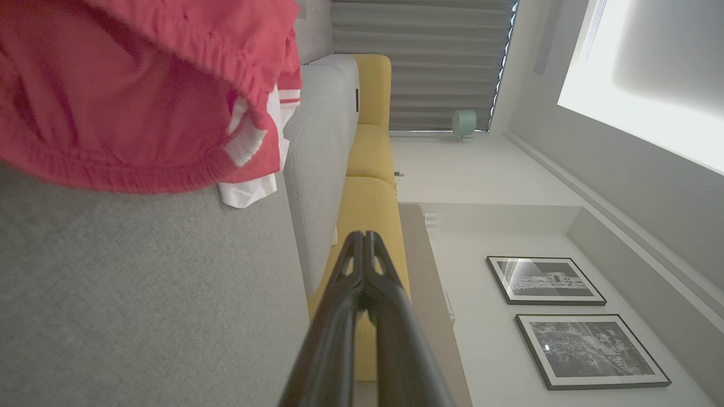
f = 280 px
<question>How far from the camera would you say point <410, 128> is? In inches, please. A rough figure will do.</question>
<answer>153 in</answer>
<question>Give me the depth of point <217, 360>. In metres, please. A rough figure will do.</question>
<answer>0.22 m</answer>
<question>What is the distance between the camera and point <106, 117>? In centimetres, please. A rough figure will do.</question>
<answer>9 cm</answer>
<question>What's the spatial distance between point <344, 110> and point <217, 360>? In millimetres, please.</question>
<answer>1278 mm</answer>
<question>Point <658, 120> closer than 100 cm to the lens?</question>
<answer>no</answer>
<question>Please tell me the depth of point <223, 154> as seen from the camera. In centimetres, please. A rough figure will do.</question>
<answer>12 cm</answer>
